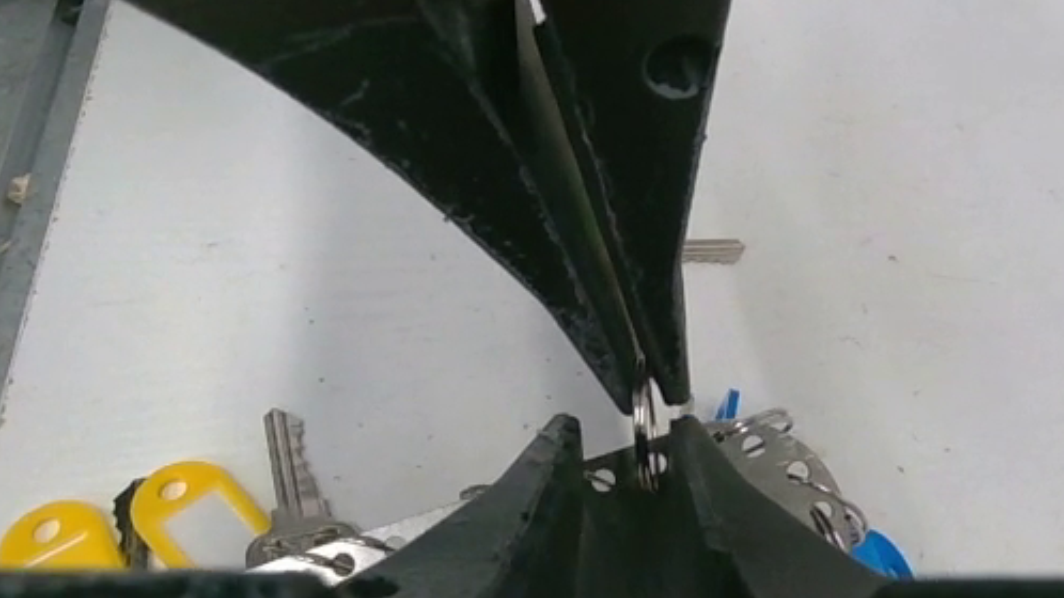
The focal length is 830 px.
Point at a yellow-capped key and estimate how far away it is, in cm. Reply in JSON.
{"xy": [67, 532], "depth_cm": 18.5}
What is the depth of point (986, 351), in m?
0.257
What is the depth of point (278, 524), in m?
0.193
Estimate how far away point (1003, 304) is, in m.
0.269
